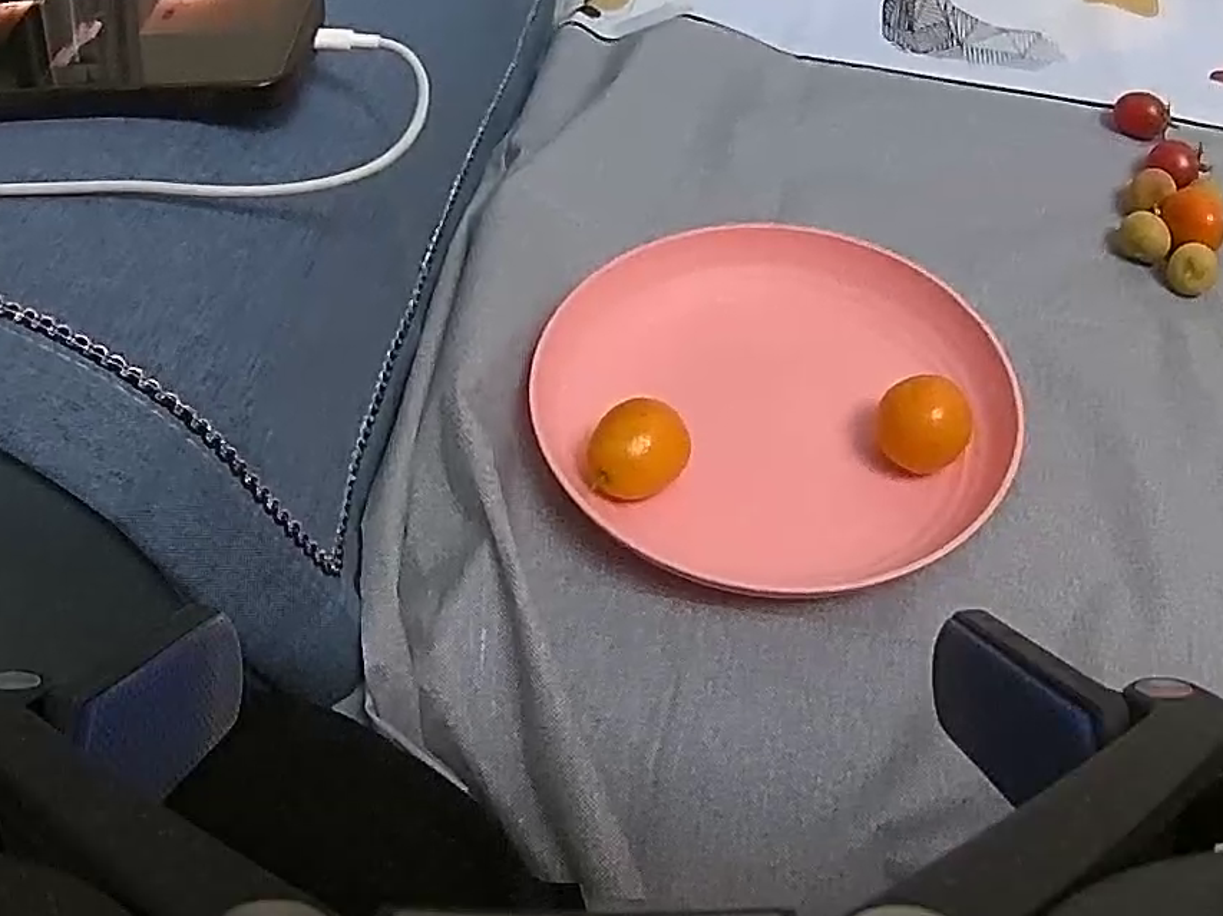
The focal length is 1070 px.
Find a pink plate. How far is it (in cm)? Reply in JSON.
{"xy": [777, 337], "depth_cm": 46.3}
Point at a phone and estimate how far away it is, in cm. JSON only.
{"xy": [156, 46], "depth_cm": 34.7}
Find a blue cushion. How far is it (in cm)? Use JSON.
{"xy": [204, 369], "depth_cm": 29.4}
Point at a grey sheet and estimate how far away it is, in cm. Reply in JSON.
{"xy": [674, 744], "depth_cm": 34.2}
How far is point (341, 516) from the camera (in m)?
0.36
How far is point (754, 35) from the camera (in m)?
0.66
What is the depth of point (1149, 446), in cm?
42.2
